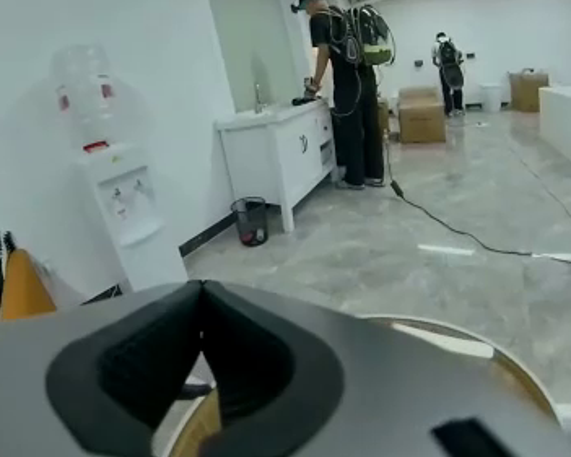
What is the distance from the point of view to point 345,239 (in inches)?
67.62

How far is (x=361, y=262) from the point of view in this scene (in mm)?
1509

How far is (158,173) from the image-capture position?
53.89 inches

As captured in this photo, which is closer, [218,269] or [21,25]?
[21,25]

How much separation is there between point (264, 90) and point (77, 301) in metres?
2.478

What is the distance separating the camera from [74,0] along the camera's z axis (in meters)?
0.604

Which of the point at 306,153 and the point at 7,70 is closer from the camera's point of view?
the point at 7,70

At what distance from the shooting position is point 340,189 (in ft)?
7.924

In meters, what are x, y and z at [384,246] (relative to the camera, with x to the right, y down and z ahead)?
(0.612, 0.123, 1.608)

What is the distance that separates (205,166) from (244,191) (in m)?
0.364

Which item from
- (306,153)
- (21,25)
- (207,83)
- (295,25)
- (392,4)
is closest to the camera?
(21,25)

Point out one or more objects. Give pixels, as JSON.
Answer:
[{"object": "water dispenser", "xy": [117, 195]}]

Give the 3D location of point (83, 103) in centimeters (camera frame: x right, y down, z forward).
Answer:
(-81.7, -49.2, 69.1)

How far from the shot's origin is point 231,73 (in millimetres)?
1873

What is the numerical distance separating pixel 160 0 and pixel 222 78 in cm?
76.3

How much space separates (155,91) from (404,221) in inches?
74.74

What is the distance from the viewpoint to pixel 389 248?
5.205 ft

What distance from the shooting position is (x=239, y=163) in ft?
5.803
